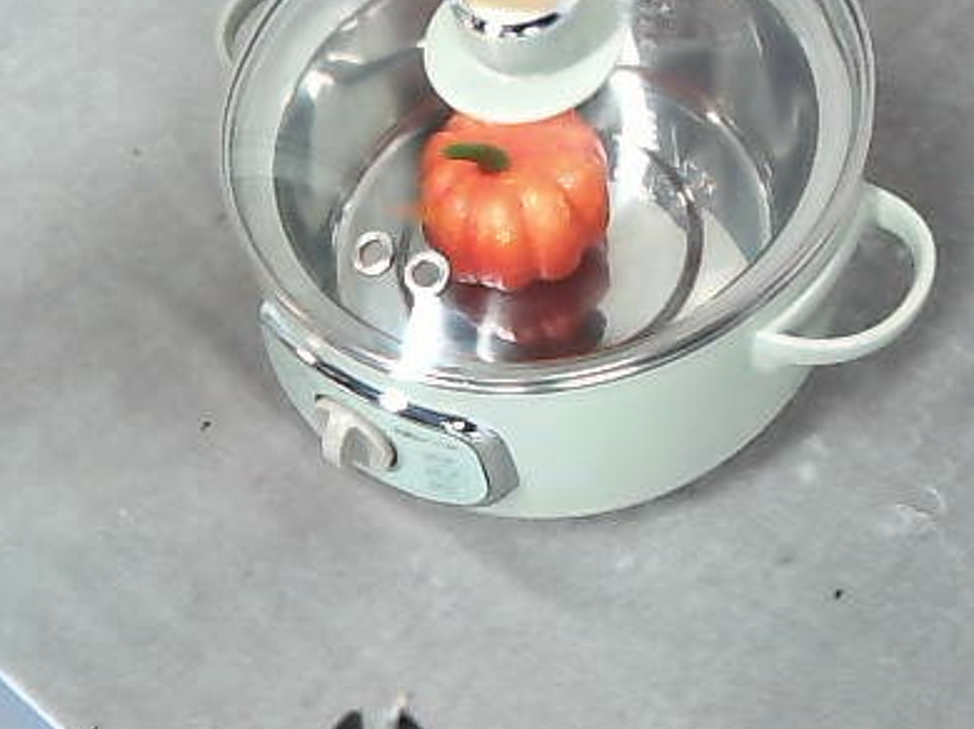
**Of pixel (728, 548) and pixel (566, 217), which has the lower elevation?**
pixel (728, 548)

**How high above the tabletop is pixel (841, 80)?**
around 13.4 cm

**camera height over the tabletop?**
around 47.4 cm

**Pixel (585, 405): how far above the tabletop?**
around 12.1 cm

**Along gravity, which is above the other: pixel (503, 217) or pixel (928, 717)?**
pixel (503, 217)

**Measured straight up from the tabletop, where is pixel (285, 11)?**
around 13.0 cm

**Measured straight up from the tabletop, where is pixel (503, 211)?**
around 10.4 cm

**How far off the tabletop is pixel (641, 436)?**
around 8.9 cm

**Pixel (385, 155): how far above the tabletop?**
around 5.3 cm

